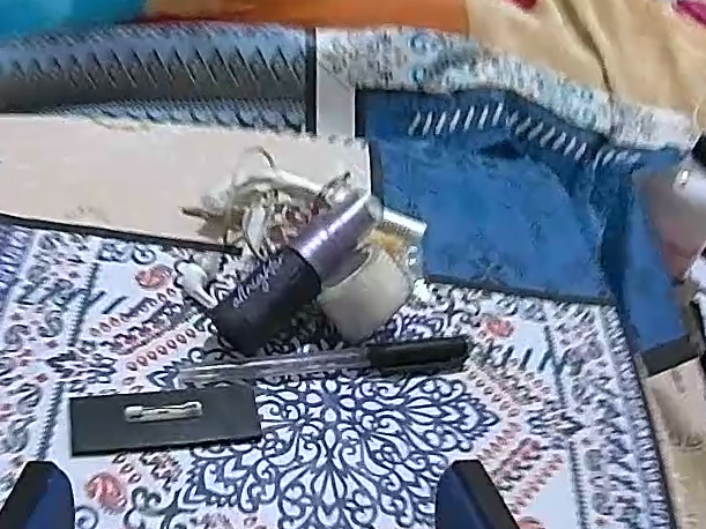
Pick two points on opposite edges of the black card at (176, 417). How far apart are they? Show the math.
True span: about 7.3 cm
Edge pixels: (70, 428), (256, 410)
Apparent span = sqrt((256 - 70)^2 + (428 - 410)^2) = 187 px
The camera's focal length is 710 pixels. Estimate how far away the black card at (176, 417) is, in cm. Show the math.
Depth = focal length * true span / apparent span = 710 * 7.3 / 187 = 27.7 cm
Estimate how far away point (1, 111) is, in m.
0.478
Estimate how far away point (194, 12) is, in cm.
46.3
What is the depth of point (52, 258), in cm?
32.1
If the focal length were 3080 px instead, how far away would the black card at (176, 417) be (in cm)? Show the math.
Depth = focal length * true span / apparent span = 3080 * 7.3 / 187 = 120.2 cm
